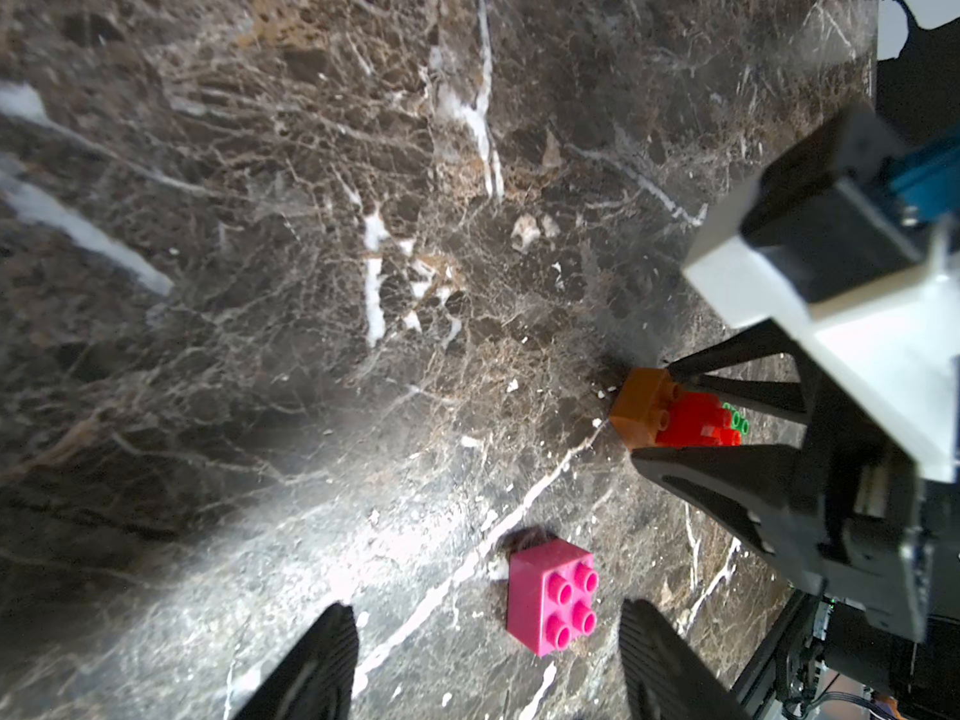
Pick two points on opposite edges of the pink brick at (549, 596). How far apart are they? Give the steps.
Actual span ≈ 3.7 cm
Edge pixels: (508, 595), (593, 599)
Span in the image = sqrt((593 - 508)^2 + (599 - 595)^2) = 85 px
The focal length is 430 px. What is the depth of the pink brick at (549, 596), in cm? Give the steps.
Depth = focal length * actual span / span in the image = 430 * 3.7 / 85 = 18.7 cm
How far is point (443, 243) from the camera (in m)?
0.153
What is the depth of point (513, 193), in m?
0.173
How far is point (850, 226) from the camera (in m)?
0.097
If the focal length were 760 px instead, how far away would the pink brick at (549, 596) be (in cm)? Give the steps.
Depth = focal length * actual span / span in the image = 760 * 3.7 / 85 = 33.1 cm
